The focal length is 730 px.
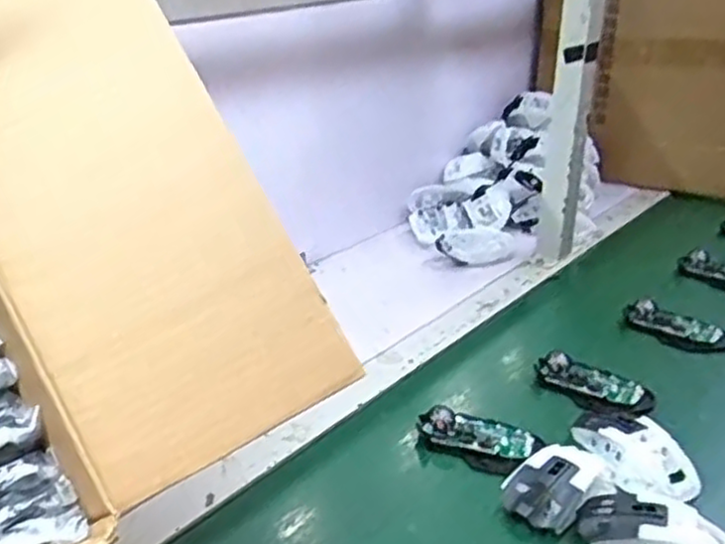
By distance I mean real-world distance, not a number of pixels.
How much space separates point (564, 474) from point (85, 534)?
0.379 m

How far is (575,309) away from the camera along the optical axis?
1.135 metres

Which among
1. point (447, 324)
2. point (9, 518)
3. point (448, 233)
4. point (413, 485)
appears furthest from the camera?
point (448, 233)

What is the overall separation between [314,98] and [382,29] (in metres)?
0.171

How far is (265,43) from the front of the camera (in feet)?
4.109

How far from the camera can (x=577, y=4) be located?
96.9cm

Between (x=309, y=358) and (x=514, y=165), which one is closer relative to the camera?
(x=309, y=358)

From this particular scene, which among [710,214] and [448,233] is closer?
[448,233]

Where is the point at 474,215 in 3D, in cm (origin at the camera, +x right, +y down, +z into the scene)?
(16.9, -8.6, 115.0)

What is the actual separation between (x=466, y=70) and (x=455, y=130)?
10.4 cm

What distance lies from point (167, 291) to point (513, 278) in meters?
0.672

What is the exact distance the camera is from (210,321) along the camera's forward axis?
460 millimetres

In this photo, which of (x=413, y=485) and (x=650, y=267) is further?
(x=650, y=267)

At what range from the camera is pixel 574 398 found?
2.548 ft

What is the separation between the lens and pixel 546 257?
3.537ft

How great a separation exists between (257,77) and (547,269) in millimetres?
595

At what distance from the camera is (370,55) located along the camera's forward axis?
4.032 feet

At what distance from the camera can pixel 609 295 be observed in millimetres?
1255

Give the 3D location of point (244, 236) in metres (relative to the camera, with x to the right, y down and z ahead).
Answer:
(-0.077, -0.023, 0.471)

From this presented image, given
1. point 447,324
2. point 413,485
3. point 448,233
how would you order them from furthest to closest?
point 448,233, point 447,324, point 413,485

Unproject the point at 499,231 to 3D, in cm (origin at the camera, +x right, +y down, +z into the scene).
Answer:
(19.9, -5.9, 111.1)

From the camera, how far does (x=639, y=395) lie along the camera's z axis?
0.743 meters

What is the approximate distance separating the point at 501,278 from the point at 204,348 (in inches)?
25.56
